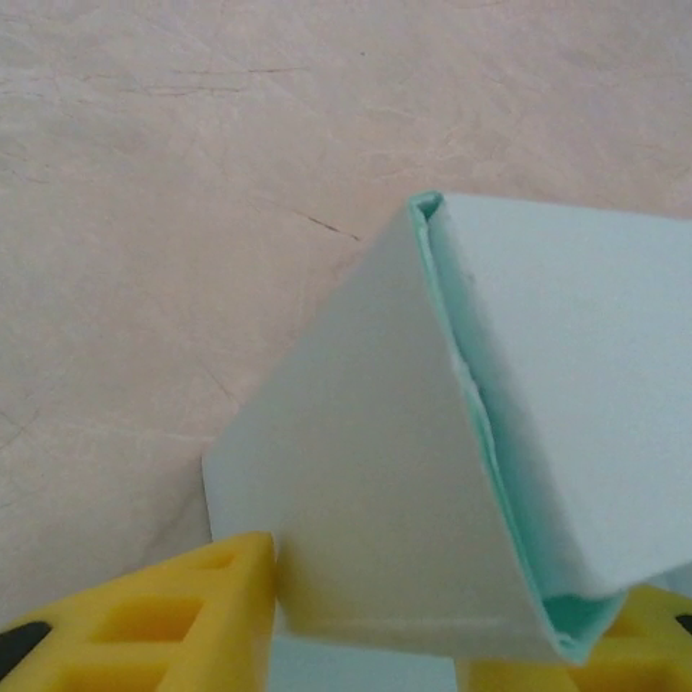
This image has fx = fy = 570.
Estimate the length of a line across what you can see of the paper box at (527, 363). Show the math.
Real size: about 4.8 cm
Edges: (495, 655), (545, 205)
Size in pixels = sqrt((545 - 495)^2 + (655 - 205)^2) = 453 px
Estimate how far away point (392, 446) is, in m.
0.064
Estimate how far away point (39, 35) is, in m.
0.155
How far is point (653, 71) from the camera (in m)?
0.312
